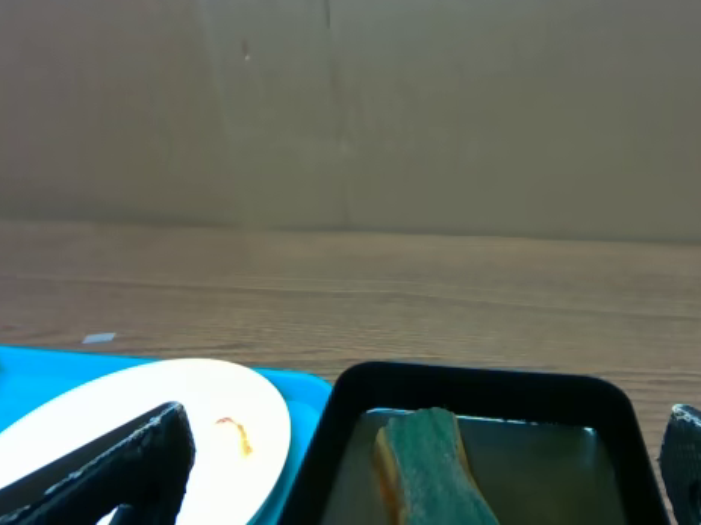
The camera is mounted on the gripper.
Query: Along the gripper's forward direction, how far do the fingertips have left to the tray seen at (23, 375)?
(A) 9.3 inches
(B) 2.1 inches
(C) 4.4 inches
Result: A
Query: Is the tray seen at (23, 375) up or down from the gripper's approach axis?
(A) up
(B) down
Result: B
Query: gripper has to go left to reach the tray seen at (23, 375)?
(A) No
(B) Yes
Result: B
